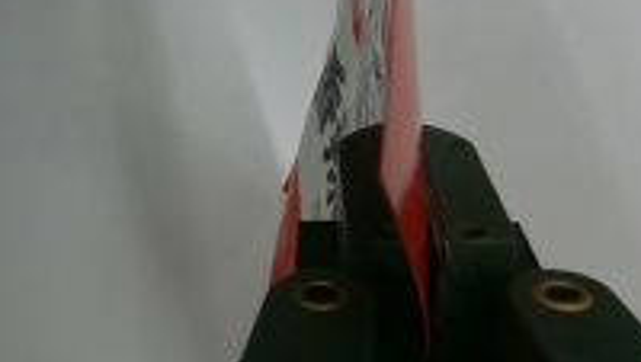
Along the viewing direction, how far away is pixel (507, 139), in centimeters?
34.1 cm.

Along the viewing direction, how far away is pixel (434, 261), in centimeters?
8.2 cm.

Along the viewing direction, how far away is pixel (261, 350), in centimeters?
6.6 cm.

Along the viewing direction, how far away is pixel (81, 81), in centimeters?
32.6 cm.

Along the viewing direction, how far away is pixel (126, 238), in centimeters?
30.2 cm.

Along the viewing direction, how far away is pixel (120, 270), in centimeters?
29.7 cm.

